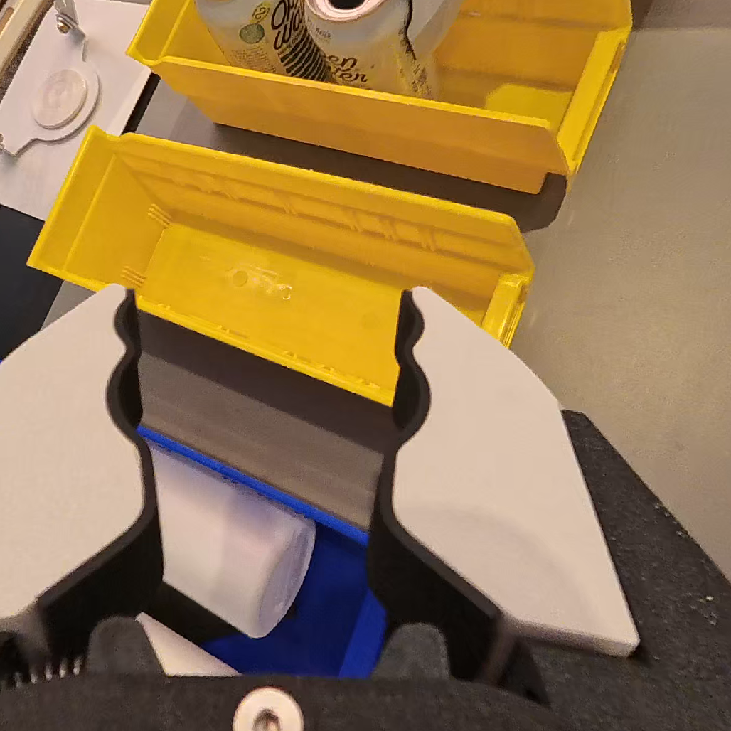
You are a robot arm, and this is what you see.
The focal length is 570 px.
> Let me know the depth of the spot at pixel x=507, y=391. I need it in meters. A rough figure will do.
0.10 meters.
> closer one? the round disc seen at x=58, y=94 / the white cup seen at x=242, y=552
The white cup.
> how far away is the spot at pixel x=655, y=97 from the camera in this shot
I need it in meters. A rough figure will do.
0.39 meters.
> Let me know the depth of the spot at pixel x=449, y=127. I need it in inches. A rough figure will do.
13 inches.
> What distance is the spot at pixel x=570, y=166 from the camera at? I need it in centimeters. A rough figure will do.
34 centimeters.
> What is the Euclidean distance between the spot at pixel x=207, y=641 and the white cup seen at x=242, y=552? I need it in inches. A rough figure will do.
5 inches.
